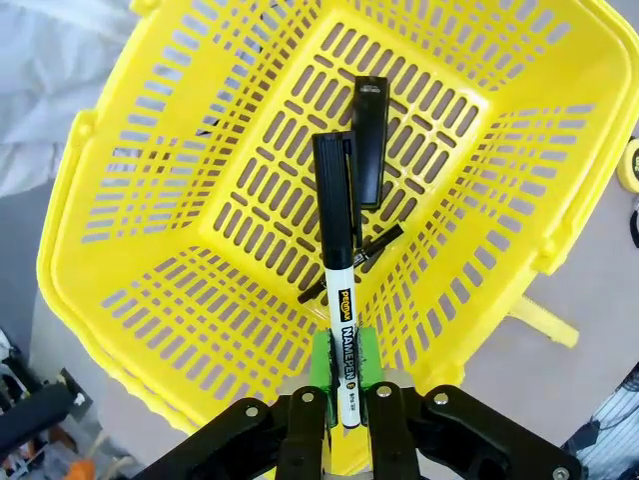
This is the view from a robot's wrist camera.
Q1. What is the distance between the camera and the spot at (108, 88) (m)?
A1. 0.174 m

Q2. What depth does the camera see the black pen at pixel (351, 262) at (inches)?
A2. 5.0 in

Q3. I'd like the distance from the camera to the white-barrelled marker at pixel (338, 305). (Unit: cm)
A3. 13.4 cm

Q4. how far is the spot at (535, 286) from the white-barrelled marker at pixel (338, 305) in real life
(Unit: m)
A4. 0.296 m

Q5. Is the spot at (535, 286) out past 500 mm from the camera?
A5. Nope

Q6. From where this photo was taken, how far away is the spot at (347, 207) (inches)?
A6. 4.8 in

